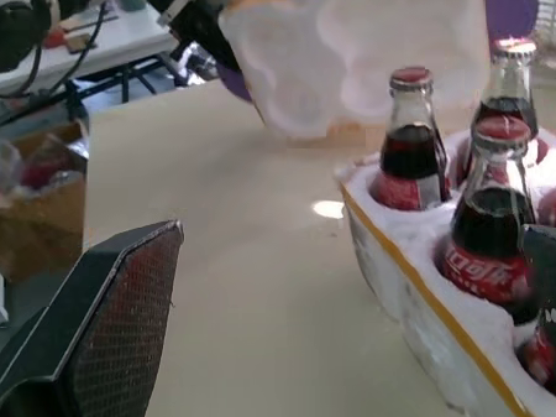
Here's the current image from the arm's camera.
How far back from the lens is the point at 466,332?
About 10.0 in.

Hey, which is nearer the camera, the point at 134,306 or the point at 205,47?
The point at 134,306.

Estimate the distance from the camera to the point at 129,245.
About 3.0 in.

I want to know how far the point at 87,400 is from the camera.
About 2.4 in.

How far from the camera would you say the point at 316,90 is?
About 20.2 in.

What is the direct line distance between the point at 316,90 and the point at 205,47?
About 5.3 in.

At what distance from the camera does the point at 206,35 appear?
About 20.6 in.

